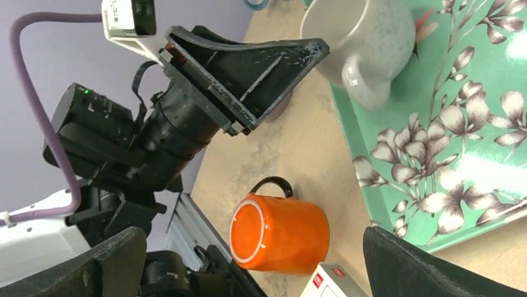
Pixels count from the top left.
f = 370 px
Q1. How far must the arm move sideways so the gripper is aligned with the black handle seen at (272, 180)? Answer in a sentence.
A1. My estimate is 2.0 cm right.

Q2. For alignment with the green floral tray seen at (481, 148), what lateral step should the arm take? Tell me briefly.
A2. Around 18.0 cm right.

Q3. What's the depth to the green floral tray seen at (481, 148)? Answer in a sentence.
A3. I'd estimate 29.4 cm.

Q4. Looking at the gripper, is the white mug seen at (370, 54) off to its left or its right? Tell me briefly.
A4. Right for the white mug seen at (370, 54).

Q5. Given the gripper's current pointing direction, how far ahead of the fingertips is the white mug seen at (370, 54)? Tell me briefly.
A5. Approximately 21.7 cm.

